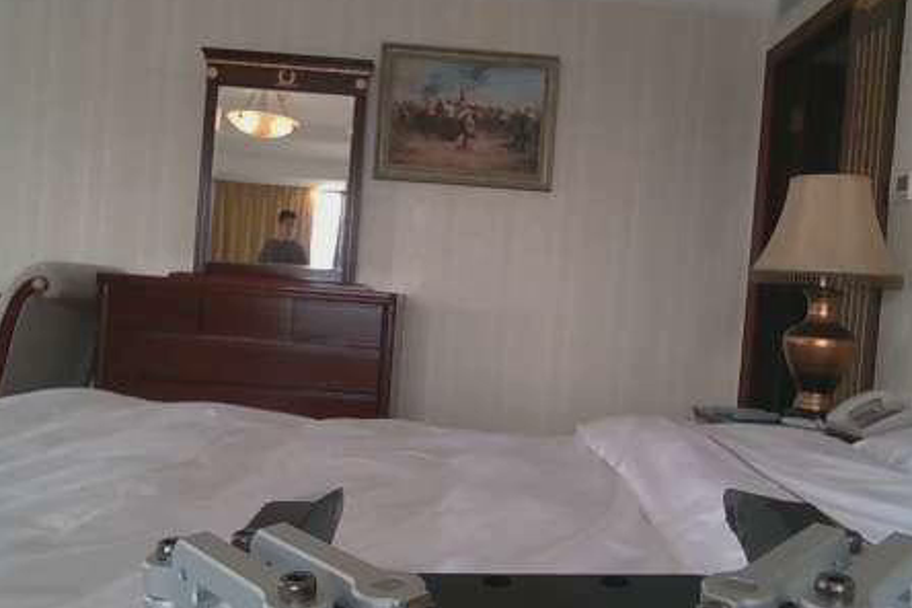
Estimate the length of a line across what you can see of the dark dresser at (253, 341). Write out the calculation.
Physical size ≈ 112.6 cm
Edge pixels: (100, 326), (390, 356)
Apparent size = √((390 − 100)² + (356 − 326)²) = 292 px
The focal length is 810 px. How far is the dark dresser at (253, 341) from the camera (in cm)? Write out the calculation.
Depth = focal length × physical size ÷ apparent size = 810 × 112.6 ÷ 292 = 312.3 cm
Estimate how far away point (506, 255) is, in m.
3.64
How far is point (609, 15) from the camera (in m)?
3.63
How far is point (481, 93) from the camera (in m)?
3.60
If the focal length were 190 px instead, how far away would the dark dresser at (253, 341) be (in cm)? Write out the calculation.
Depth = focal length × physical size ÷ apparent size = 190 × 112.6 ÷ 292 = 73.3 cm
